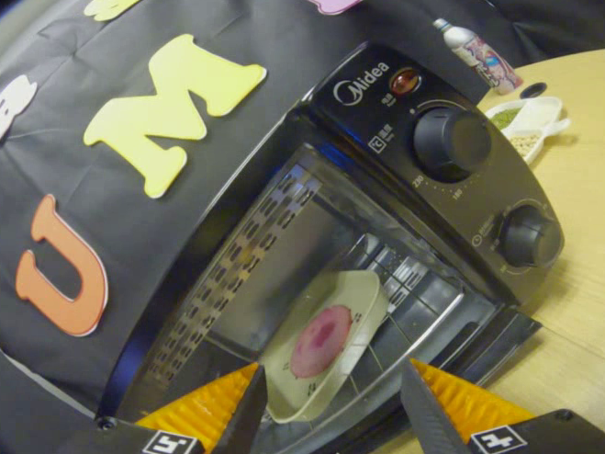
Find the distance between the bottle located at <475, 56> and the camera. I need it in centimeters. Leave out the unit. 35.4
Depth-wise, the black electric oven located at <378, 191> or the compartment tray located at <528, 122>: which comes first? black electric oven
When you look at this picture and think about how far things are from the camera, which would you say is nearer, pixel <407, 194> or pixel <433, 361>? pixel <407, 194>
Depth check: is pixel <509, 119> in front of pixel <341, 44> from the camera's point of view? Yes
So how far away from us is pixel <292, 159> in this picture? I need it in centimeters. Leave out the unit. 12.6
